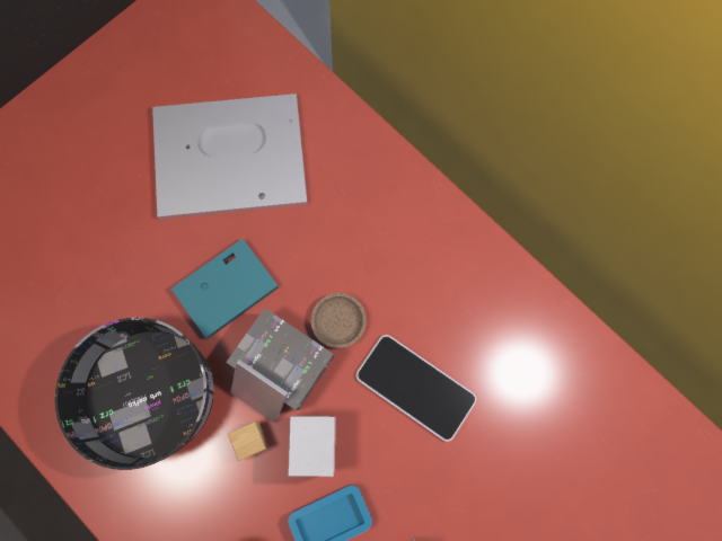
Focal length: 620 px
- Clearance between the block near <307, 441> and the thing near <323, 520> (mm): 21
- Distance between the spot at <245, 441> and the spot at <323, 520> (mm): 131
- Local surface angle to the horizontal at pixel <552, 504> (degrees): 0
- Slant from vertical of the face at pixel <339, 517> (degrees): 90
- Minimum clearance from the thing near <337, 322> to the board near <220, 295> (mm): 54
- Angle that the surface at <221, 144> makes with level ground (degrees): 0
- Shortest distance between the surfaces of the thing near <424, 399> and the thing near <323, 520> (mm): 103
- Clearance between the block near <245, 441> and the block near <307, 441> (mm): 30
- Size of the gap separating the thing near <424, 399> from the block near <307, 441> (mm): 51
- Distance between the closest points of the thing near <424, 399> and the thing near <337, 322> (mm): 21
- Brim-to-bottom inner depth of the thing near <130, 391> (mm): 64
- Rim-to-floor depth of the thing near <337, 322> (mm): 13
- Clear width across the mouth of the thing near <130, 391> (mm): 163
